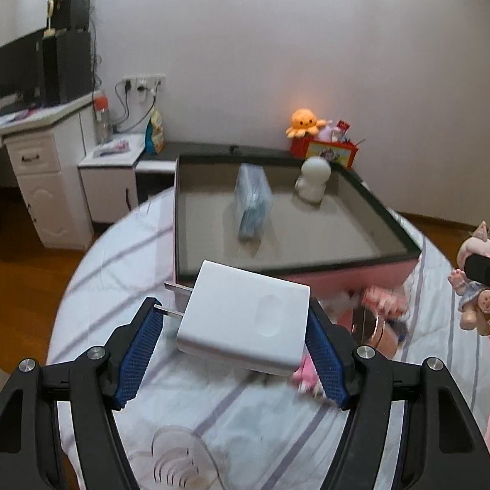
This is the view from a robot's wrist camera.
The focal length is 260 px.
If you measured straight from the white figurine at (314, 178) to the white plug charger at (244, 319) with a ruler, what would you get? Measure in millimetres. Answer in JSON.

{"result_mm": 319}

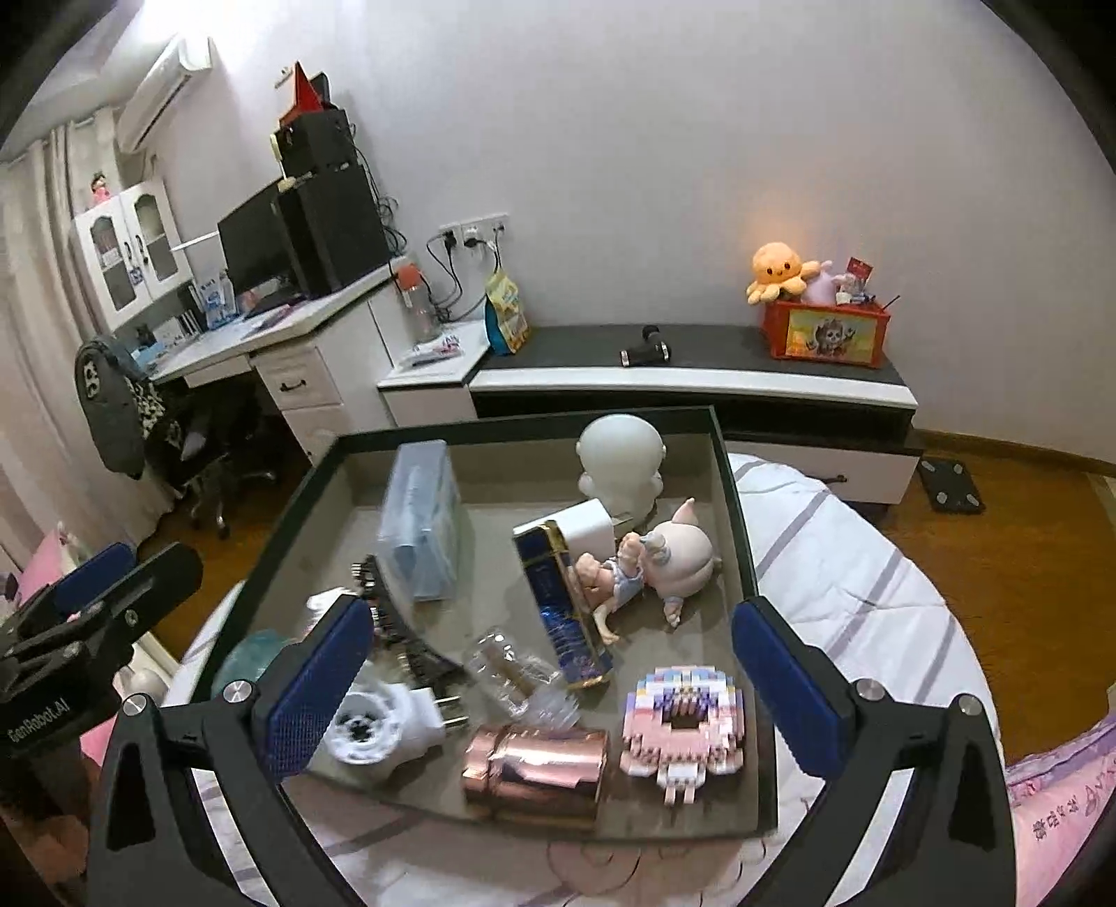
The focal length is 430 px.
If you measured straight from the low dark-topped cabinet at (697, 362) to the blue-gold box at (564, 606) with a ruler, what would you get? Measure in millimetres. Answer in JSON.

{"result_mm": 929}

